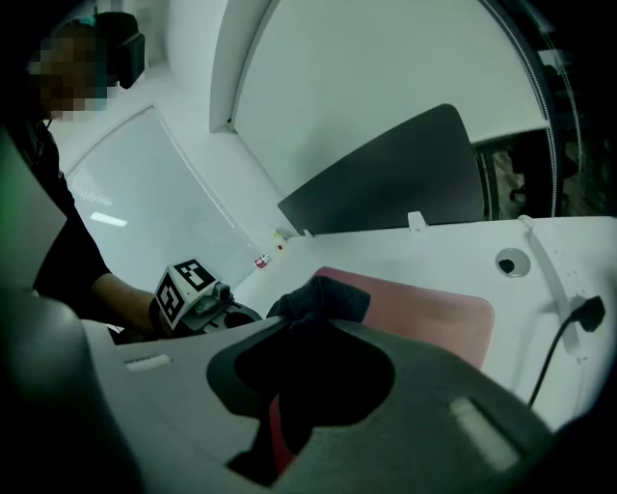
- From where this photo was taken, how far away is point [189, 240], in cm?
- The depth is 70.8 centimetres.
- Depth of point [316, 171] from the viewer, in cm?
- Depth: 58.0 centimetres.
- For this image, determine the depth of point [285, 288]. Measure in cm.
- About 50.7 centimetres.
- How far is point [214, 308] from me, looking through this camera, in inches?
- The camera is 6.9 inches from point [214, 308].
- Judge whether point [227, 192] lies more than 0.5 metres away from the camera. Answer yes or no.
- yes
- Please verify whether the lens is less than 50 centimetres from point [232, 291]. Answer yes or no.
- no
